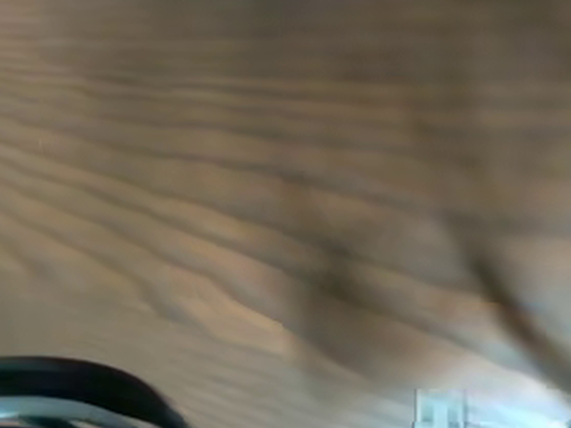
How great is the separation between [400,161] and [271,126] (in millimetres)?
50

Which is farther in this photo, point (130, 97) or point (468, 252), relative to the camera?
point (130, 97)

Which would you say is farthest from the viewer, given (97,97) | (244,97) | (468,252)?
(97,97)

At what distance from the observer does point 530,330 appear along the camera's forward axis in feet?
0.558

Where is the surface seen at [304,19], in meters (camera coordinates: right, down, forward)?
(0.006, -0.061, 0.216)

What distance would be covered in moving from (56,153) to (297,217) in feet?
0.454

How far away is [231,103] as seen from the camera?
235 millimetres

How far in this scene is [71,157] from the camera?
29.4cm

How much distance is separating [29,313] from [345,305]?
17.9 cm

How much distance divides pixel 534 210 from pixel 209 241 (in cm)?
11.5

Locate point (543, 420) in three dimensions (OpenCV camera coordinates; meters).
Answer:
(0.066, 0.053, 0.168)

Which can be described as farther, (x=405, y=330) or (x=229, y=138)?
(x=229, y=138)

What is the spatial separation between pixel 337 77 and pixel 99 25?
4.84 inches

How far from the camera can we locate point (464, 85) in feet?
0.599

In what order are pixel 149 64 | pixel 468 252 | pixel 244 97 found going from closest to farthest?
pixel 468 252
pixel 244 97
pixel 149 64

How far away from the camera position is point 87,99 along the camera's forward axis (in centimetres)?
28.6

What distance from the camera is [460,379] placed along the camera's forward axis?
18.1 centimetres

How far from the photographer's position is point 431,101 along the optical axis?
18.8 cm

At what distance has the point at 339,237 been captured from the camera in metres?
0.207

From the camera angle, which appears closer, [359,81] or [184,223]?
[359,81]

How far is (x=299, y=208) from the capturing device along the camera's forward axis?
0.216 meters

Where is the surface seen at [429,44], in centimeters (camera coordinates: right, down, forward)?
(4.0, -4.7, 18.9)

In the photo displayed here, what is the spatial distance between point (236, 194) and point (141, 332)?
0.244 feet
